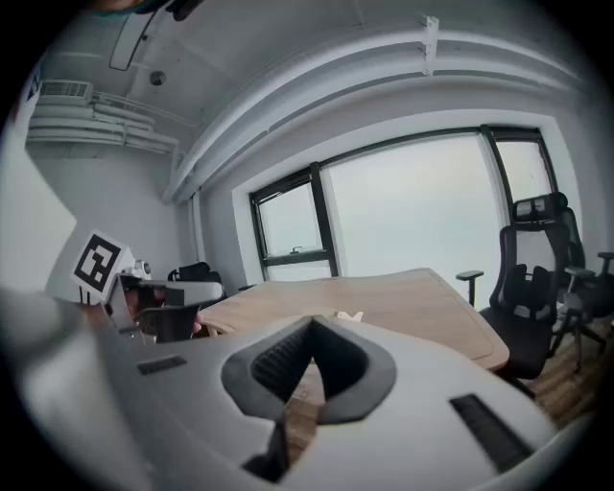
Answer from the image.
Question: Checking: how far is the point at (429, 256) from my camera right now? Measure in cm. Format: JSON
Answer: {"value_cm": 103}

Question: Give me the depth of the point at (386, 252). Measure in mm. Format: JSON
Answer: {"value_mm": 1200}

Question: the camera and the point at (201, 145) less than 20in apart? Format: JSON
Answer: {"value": false}

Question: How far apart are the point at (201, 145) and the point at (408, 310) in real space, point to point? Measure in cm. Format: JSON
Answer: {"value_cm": 174}

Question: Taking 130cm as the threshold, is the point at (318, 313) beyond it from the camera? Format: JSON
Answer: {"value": false}

